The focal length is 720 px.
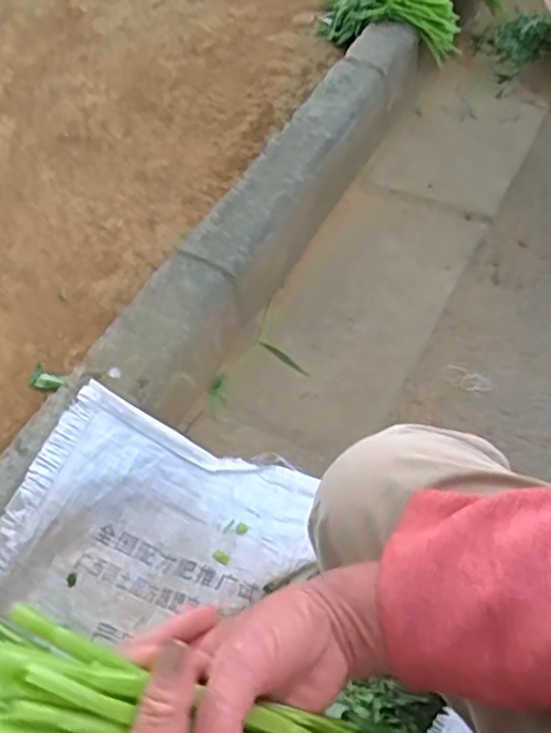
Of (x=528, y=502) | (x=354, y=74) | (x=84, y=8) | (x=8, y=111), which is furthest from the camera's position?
(x=84, y=8)

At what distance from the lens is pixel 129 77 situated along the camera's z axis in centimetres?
140.4

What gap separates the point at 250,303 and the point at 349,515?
0.685 metres

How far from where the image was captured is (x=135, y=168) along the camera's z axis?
1.255 meters

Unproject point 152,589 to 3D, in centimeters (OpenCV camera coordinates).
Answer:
(-14.6, 26.6, 87.6)

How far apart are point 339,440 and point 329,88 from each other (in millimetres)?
597

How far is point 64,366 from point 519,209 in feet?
2.499

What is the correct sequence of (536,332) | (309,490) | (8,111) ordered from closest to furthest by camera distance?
1. (309,490)
2. (536,332)
3. (8,111)

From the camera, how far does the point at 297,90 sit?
1.314 metres

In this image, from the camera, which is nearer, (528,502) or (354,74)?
(528,502)

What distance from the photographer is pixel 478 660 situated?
361mm

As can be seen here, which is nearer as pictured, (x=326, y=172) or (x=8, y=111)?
(x=326, y=172)

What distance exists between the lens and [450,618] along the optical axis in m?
0.368

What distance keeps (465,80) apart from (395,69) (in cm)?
16.5

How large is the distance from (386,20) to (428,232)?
1.262 feet

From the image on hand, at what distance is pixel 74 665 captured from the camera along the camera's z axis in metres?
0.327

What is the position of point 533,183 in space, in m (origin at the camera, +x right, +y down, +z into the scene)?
(0.438, -0.311, 1.200)

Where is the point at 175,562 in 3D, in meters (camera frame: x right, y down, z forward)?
(-0.122, 0.240, 0.900)

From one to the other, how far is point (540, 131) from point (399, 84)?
0.867 feet

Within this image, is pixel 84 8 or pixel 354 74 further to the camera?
pixel 84 8

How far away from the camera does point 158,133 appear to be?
51.24 inches

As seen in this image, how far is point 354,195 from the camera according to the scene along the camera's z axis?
1.245 metres

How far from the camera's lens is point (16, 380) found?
1.047 m
